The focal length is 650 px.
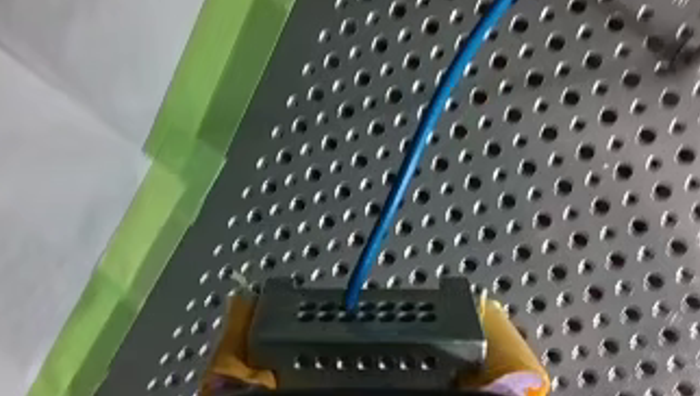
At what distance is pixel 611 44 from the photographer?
32.0 cm

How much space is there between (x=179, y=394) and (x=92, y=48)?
220mm

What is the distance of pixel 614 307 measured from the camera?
0.33 meters

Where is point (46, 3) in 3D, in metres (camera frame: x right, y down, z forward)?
(-0.189, -0.121, 0.419)

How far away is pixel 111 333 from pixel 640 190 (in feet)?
1.06

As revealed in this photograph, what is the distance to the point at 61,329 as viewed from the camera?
43.2cm

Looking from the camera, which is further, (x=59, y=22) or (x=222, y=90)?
(x=59, y=22)

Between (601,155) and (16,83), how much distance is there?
359 millimetres

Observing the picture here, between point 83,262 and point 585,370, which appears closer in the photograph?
point 585,370

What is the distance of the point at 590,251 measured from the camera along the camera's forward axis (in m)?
0.33

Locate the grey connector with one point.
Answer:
[368,333]

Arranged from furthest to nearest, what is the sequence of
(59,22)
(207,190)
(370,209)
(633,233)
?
(59,22) > (207,190) > (370,209) > (633,233)

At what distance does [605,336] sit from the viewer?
32.9cm

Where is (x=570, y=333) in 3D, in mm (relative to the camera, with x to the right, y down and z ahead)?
(114, 70, 334)

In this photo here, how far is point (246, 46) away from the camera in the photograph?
37.7 centimetres

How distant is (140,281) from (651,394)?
299 mm

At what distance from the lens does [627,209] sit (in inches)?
12.68

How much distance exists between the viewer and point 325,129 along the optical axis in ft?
1.20

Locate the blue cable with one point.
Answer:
(427, 131)
